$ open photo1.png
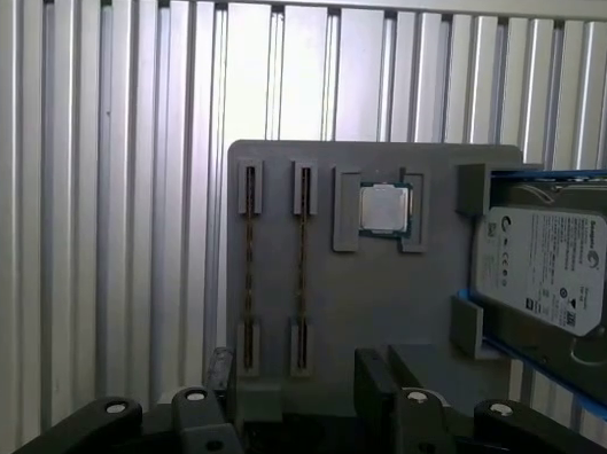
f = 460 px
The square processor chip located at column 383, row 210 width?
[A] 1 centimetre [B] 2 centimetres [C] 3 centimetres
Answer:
C
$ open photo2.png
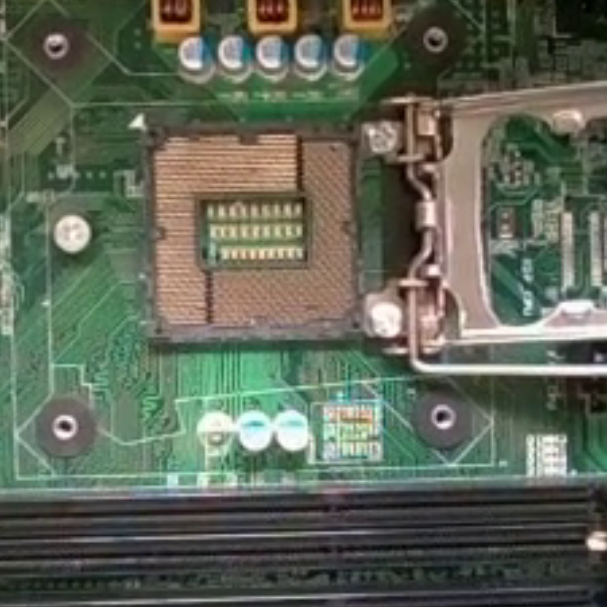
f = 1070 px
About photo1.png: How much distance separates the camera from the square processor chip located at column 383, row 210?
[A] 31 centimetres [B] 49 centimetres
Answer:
A
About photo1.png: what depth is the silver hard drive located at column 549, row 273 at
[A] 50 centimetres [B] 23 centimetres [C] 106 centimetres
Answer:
B
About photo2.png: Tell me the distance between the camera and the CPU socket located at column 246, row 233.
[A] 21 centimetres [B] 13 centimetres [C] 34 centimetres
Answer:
A
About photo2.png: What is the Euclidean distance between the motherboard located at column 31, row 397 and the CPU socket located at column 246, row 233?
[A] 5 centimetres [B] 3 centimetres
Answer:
A
